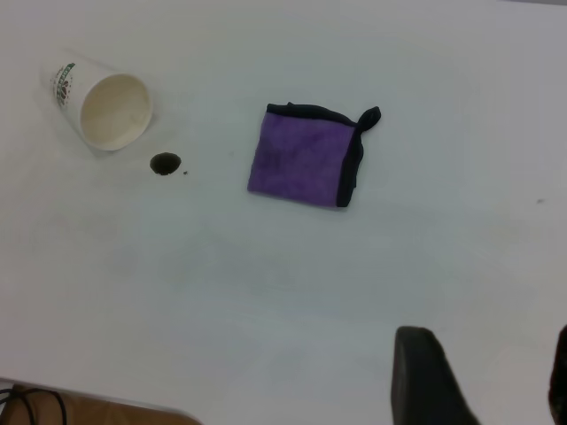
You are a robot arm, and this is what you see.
[INFO] point 186,194 depth estimate: 57.5 centimeters
[INFO] point 493,172 depth: 57.1 centimeters
[INFO] viewer distance to point 364,253: 52.7 centimeters
[INFO] point 56,83 z distance from camera: 57.7 centimeters
[INFO] straight-line distance point 364,253 to point 53,257: 30.9 centimeters
[INFO] point 114,250 distance from point 493,172: 39.9 centimeters
[INFO] point 186,194 to point 390,187 straight line: 21.6 centimeters
